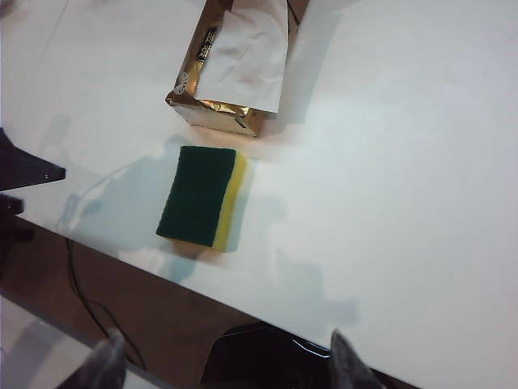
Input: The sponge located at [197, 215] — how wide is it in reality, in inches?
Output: Roughly 2.8 in
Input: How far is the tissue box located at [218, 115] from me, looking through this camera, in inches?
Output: Roughly 14.8 in
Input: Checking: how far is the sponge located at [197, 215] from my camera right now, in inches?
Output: Roughly 14.8 in
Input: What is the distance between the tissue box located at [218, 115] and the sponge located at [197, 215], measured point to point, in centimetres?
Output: Roughly 10.4 cm
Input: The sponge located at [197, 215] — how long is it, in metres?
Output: Roughly 0.101 m
